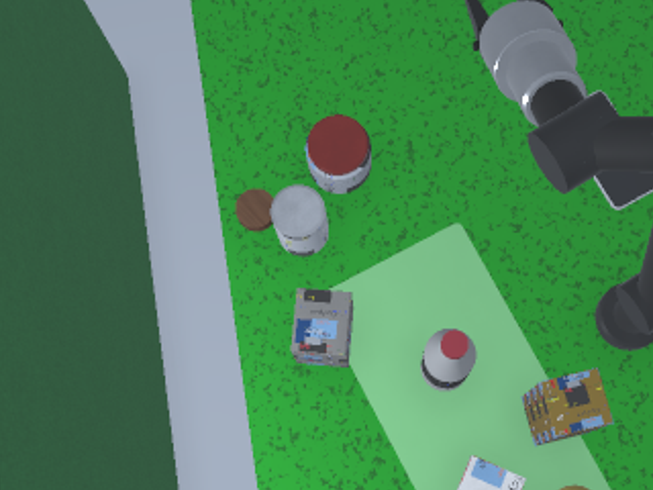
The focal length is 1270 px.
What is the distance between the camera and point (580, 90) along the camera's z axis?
1166 millimetres

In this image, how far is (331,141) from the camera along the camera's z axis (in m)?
1.568

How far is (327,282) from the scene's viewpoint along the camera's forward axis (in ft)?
5.355

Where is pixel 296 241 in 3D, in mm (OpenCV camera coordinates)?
(-36, -4, 1549)

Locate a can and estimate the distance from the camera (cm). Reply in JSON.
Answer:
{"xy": [300, 219], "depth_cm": 152.5}

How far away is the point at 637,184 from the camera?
1633 millimetres

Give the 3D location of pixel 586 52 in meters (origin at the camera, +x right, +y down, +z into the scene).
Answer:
(0.348, -0.258, 1.681)

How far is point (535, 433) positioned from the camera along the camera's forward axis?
5.054 feet

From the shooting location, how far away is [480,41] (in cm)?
125.4

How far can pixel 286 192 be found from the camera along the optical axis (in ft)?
5.028

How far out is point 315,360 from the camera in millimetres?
1560

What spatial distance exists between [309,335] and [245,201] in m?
0.234
